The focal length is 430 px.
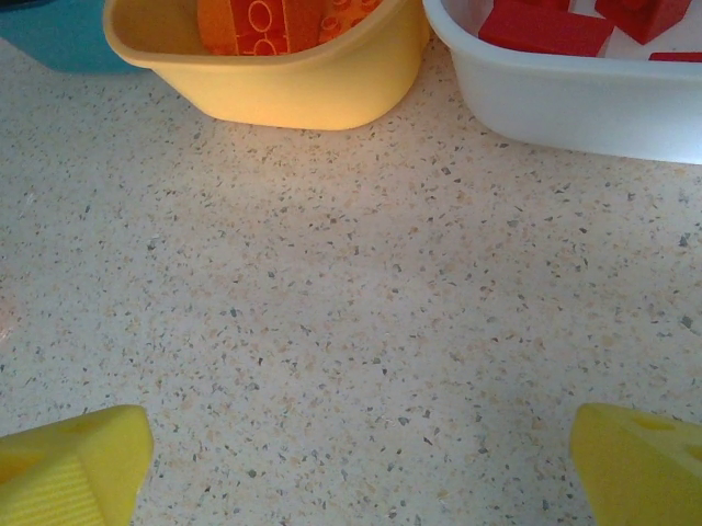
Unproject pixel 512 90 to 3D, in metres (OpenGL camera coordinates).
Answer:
(0.057, 0.063, -0.151)

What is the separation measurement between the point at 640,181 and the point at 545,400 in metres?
0.097

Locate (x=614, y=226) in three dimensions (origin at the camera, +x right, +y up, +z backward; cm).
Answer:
(10.6, 1.7, -17.2)

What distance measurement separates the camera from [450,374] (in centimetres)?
17.3

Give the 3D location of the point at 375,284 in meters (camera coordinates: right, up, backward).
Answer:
(0.010, -0.008, -0.195)

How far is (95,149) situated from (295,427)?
0.232 meters

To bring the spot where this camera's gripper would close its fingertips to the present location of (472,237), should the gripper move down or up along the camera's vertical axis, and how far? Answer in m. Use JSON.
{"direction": "up", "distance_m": 0.048}

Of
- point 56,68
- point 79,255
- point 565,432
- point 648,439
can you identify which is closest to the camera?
point 648,439

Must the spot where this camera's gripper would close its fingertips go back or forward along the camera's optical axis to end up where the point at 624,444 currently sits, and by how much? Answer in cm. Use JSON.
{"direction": "back", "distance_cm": 1.7}

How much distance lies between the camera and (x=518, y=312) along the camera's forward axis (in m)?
0.173

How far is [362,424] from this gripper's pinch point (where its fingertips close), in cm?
9.0

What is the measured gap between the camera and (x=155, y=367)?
0.218 metres

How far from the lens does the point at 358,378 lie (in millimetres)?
184

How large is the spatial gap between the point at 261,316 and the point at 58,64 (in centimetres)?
24.5

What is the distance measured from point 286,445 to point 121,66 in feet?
0.852

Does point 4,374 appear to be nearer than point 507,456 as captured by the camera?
No

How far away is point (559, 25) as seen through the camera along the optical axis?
16.9cm

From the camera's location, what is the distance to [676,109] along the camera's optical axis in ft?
0.431

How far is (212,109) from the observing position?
231 mm

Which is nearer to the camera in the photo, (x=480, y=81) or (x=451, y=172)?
(x=480, y=81)

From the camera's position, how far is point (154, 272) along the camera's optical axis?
237 mm

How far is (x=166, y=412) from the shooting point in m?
0.207

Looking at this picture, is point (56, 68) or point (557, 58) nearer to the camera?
point (557, 58)

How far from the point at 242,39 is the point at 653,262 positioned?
20.6cm

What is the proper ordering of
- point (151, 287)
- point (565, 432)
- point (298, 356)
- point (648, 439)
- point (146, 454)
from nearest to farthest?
1. point (648, 439)
2. point (146, 454)
3. point (565, 432)
4. point (298, 356)
5. point (151, 287)

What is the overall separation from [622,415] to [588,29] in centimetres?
15.3

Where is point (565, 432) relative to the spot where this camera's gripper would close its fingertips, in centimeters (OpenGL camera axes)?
(7.6, -2.6, -6.2)
